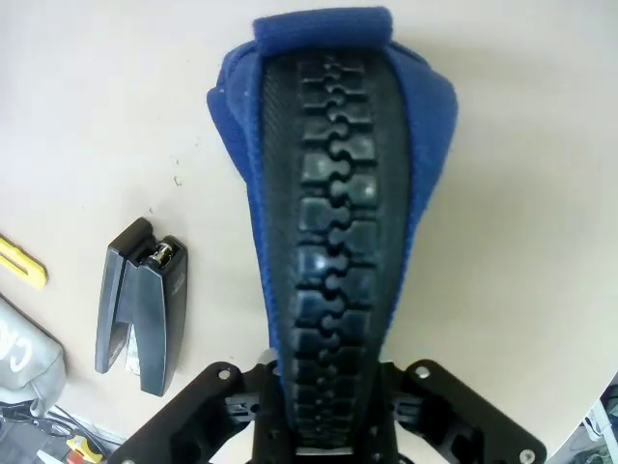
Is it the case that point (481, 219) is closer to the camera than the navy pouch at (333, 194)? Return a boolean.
false
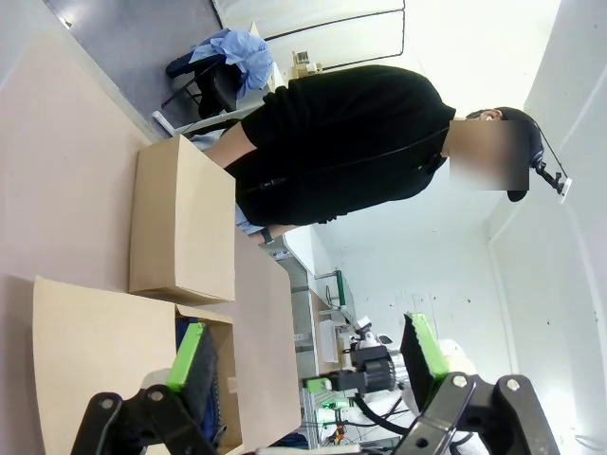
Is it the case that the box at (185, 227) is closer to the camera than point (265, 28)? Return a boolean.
true
